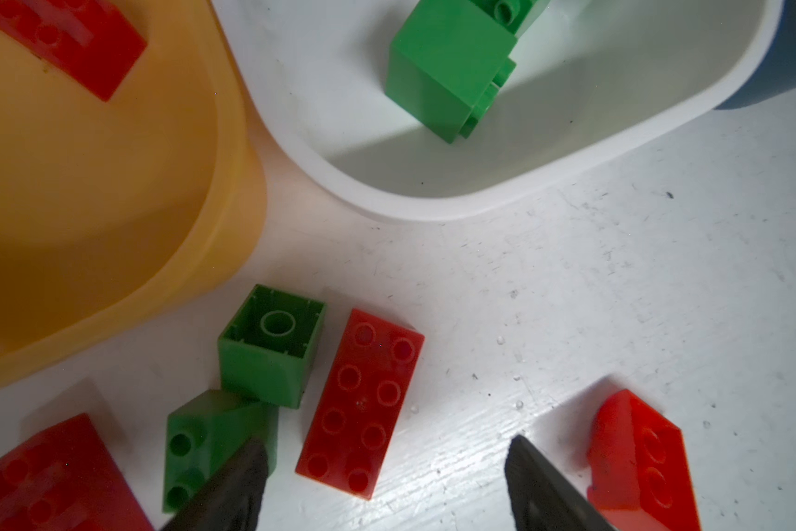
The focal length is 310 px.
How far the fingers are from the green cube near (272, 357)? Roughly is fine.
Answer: Looks like 2 inches.
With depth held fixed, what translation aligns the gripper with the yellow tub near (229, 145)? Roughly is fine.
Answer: 1 inch left and 3 inches up to line up with the yellow tub near (229, 145).
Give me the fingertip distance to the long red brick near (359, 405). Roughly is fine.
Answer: Approximately 1 inch.
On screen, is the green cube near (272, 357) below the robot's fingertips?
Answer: No.
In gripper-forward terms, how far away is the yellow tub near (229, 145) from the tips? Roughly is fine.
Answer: That'd be 1 inch.
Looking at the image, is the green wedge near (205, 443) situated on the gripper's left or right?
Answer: The answer is left.
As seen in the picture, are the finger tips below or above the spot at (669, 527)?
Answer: In the picture, the finger tips are above the spot at (669, 527).
